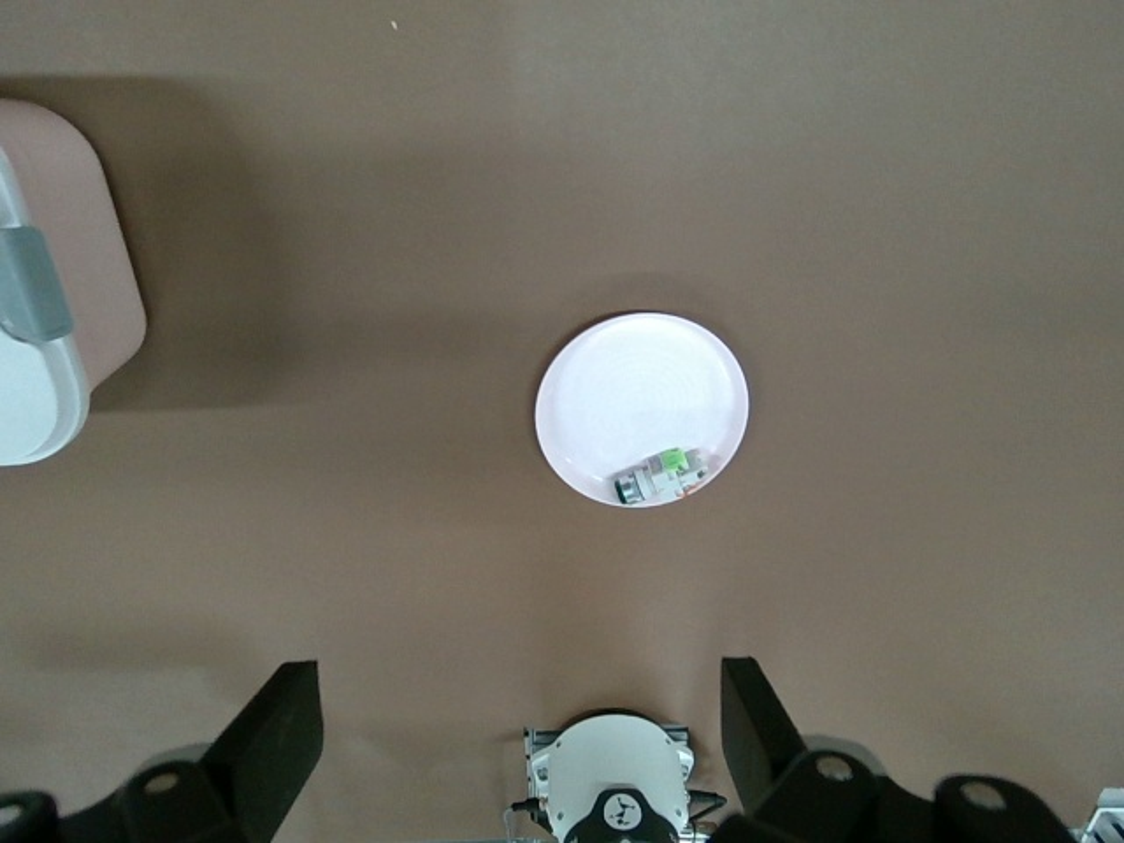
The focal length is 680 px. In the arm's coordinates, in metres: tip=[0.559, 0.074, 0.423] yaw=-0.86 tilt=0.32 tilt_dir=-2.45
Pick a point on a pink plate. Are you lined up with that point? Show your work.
Pink plate: pixel (633, 396)
Going straight down, the gripper lands at: (547, 275)
Error right in the image ≈ 0.072 m
Error up in the image ≈ -0.106 m
Image right, in the arm's axes = (cos(yaw), sin(yaw)) = (cos(-0.86), sin(-0.86)) = (0.652, -0.758)
Image up, in the arm's axes = (-sin(yaw), cos(yaw)) = (0.758, 0.652)
Move = error right * image right + error up * image up = 0.072 * (0.652, -0.758) + (-0.106) * (0.758, 0.652) = (-0.033, -0.124) m
New position = tip + move = (0.559, 0.074) + (-0.033, -0.124) = (0.526, -0.050) m
Length of the move = sqrt((-0.033)^2 + (-0.124)^2) = 0.128 m
Lined up (within 0.02 m)? 0.128 >= 0.02, so no
